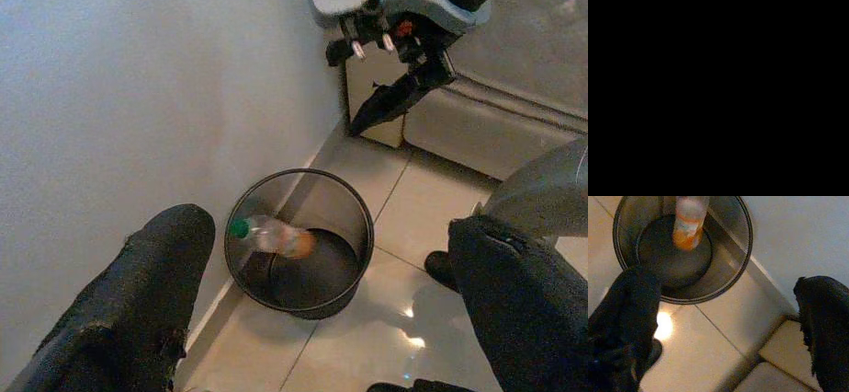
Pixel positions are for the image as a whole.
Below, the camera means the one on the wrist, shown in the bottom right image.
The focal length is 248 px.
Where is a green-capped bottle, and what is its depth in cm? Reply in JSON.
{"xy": [689, 209], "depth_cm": 44.4}
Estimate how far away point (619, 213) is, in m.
0.430
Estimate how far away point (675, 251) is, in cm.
63.4
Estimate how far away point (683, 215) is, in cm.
45.8
